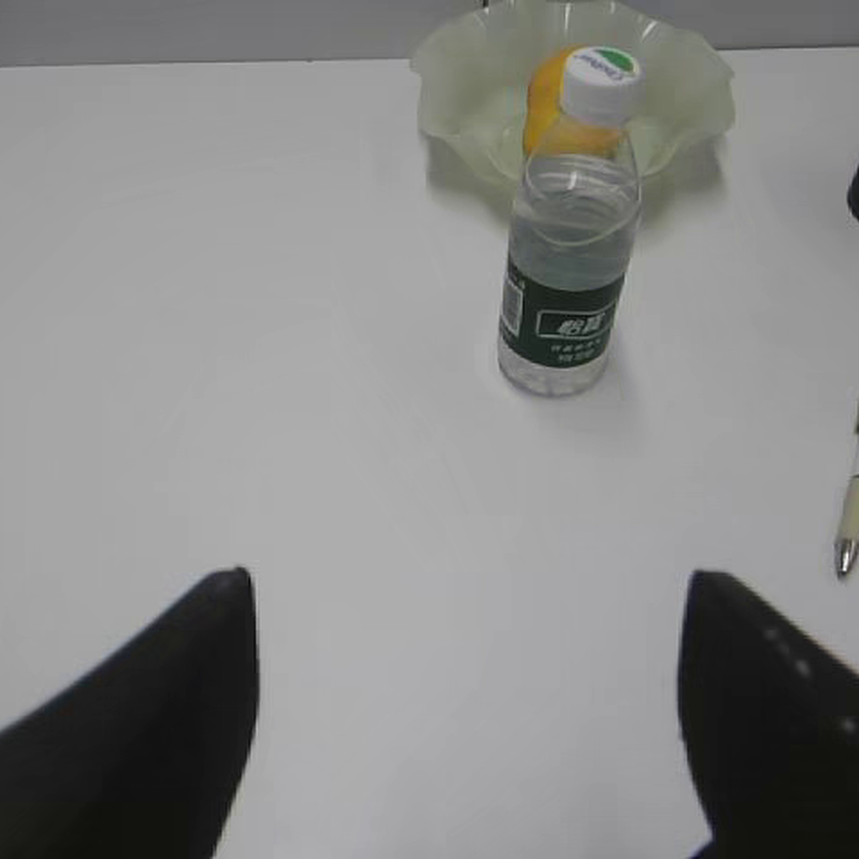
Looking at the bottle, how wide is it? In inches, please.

approximately 2.1 inches

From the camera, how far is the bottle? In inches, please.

approximately 14.7 inches

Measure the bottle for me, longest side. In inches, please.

approximately 6.6 inches

